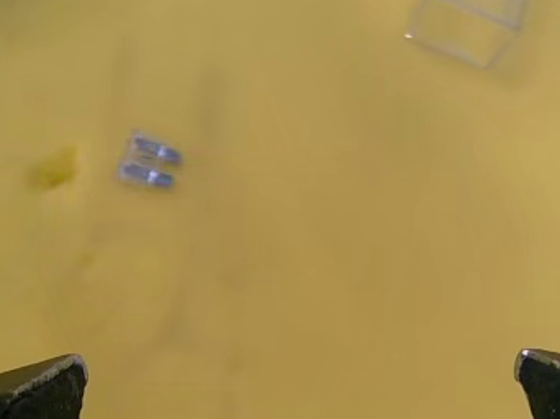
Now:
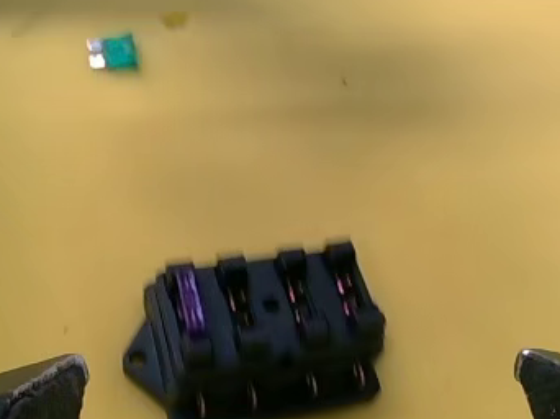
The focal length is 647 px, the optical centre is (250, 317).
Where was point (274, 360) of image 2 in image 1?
out of view
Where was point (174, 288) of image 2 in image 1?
out of view
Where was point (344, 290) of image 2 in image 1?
out of view
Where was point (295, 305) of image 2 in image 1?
out of view
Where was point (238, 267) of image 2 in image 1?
out of view
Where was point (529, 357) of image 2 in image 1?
on the gripper
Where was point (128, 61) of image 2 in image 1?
out of view
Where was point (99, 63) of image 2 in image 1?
out of view
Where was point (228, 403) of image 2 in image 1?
out of view
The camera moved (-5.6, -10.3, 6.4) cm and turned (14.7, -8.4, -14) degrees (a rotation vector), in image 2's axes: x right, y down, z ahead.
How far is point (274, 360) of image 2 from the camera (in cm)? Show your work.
Same point in image 1: out of view, so can't triangulate
Depth by eye ≈ 17.8 cm
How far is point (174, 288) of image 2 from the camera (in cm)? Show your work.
Same point in image 1: out of view, so can't triangulate
Depth by eye ≈ 18.4 cm
